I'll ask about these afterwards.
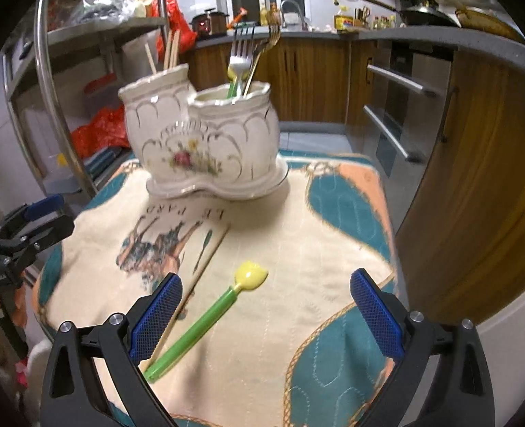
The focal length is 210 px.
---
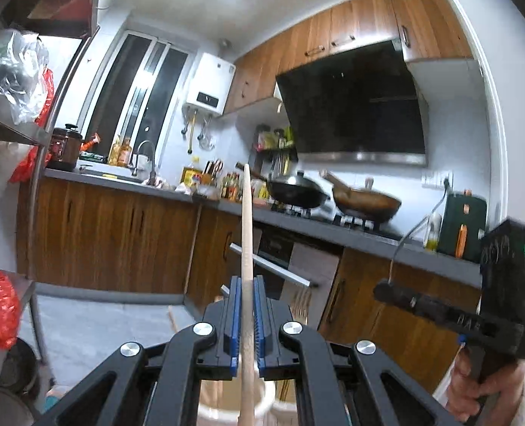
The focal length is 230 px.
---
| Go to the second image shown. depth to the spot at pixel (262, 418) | 0.135 m |
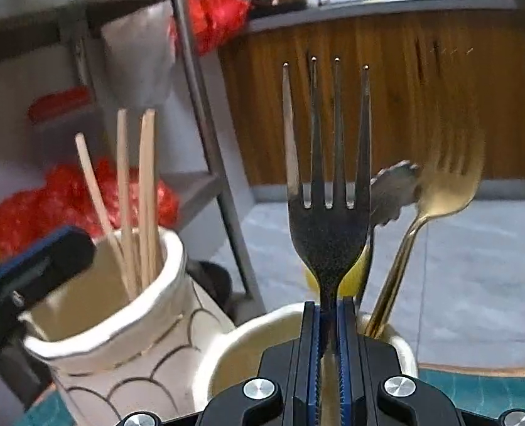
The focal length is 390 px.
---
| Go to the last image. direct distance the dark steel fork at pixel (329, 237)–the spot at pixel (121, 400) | 0.097 m |
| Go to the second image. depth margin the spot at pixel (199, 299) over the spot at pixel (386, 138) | 0.296 m |
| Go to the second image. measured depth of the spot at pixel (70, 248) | 1.010 m |
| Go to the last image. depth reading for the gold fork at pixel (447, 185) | 0.122 m |
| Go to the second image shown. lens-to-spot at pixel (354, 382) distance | 0.060 m |
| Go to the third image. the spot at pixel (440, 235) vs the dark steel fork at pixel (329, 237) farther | the spot at pixel (440, 235) |
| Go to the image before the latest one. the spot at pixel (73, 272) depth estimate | 1.032 m |
